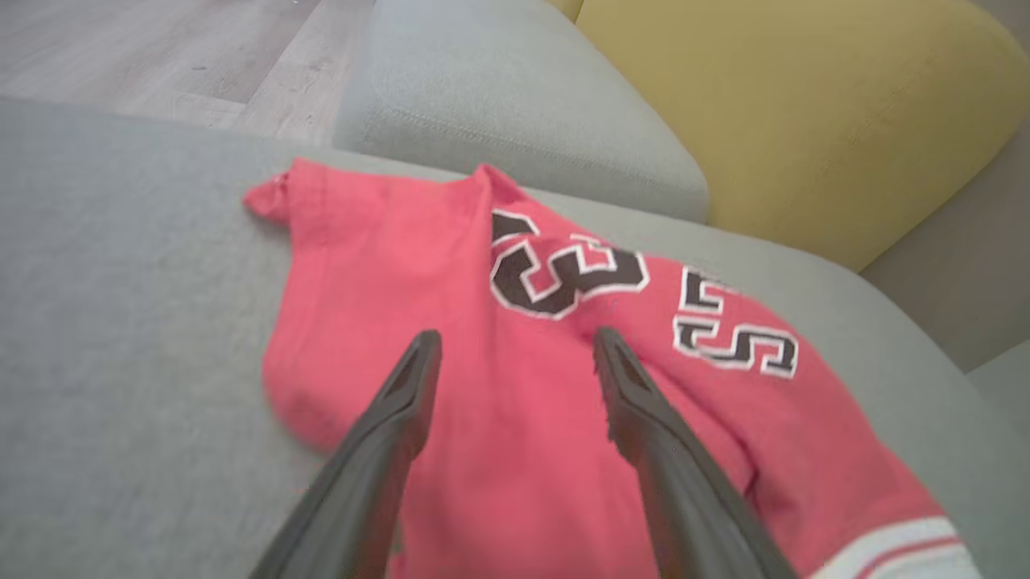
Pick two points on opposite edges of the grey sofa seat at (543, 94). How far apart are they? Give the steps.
Actual span ≈ 54.7 cm
Edges: (358, 57), (662, 119)
Span in the image = √((662 − 358)² + (119 − 57)²) = 310 px
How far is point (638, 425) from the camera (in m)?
0.080
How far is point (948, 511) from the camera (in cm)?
23.4
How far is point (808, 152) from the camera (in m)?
0.552
